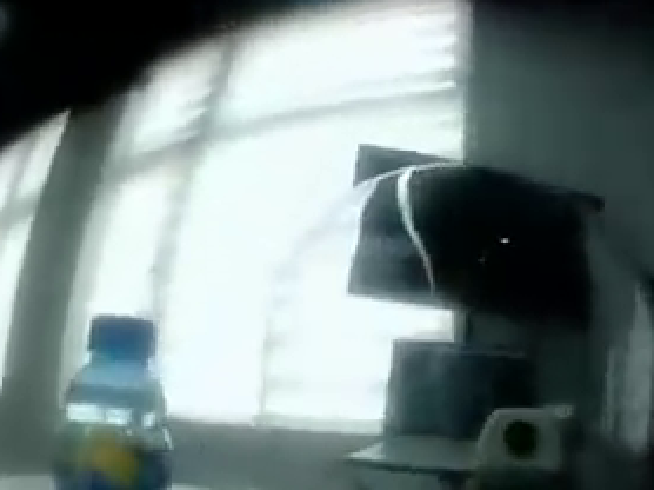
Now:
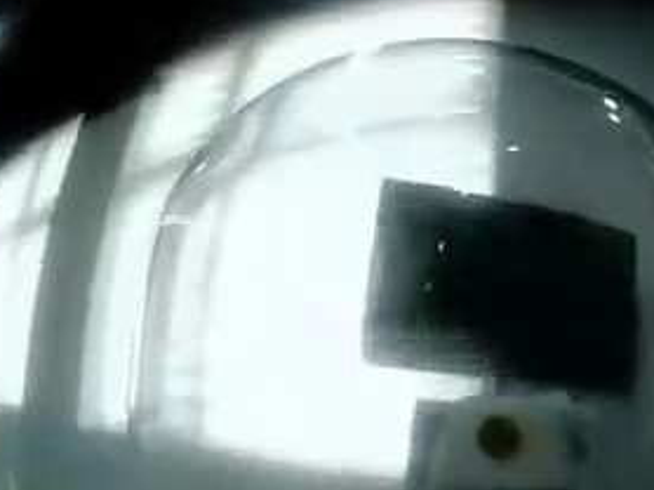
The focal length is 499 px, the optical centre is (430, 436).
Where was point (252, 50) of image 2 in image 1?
[239, 46]
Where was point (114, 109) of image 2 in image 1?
[101, 104]
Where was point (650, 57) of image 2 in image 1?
[606, 49]
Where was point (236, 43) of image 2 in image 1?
[223, 39]
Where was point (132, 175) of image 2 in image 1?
[118, 166]
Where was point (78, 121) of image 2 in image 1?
[64, 116]
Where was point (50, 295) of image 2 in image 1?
[33, 281]
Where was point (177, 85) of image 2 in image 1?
[164, 81]
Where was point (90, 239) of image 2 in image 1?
[75, 225]
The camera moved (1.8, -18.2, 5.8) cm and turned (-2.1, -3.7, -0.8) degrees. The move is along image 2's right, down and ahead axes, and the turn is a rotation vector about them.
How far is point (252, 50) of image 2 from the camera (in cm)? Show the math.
Same point in image 1: (239, 46)
Lens distortion: too large to triangulate
Depth ~ 160.8 cm
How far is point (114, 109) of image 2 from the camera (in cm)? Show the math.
Same point in image 1: (101, 104)
Lens distortion: too large to triangulate
Depth ~ 187.3 cm
